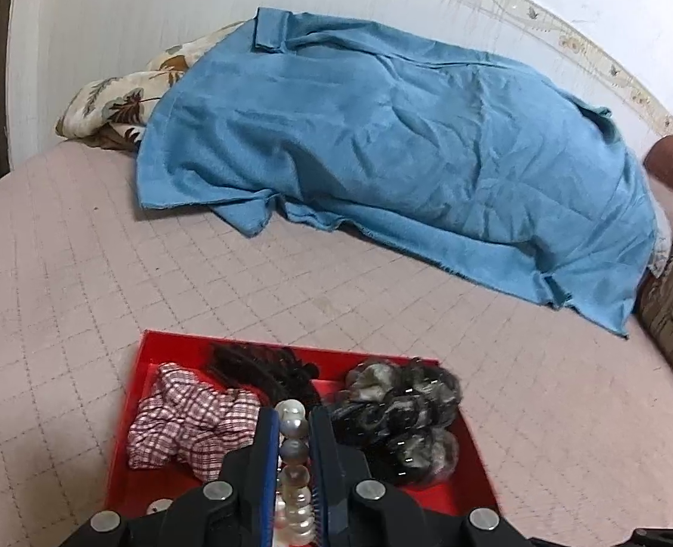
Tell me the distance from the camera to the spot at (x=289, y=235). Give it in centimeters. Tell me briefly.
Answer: Looks like 47.4 cm.
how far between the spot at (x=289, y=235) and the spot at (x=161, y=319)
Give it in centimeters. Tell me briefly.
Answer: About 22.6 cm apart.
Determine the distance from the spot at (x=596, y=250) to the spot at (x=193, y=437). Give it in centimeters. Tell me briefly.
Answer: Approximately 75.6 cm.
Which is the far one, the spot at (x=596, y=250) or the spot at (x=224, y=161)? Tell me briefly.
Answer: The spot at (x=596, y=250) is further.
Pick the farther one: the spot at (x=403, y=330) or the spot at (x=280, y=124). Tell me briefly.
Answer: The spot at (x=280, y=124) is farther.
